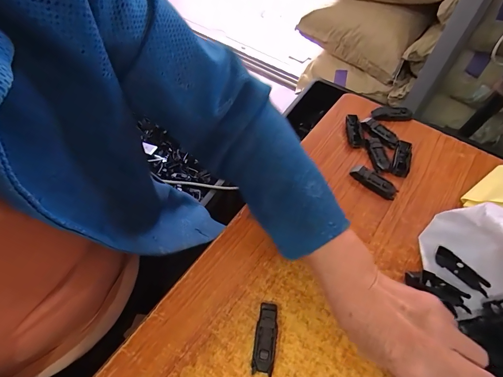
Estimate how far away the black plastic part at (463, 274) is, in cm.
35.0
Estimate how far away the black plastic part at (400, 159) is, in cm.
44.7
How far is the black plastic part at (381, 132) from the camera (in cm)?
47.3
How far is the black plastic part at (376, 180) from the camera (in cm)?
42.6
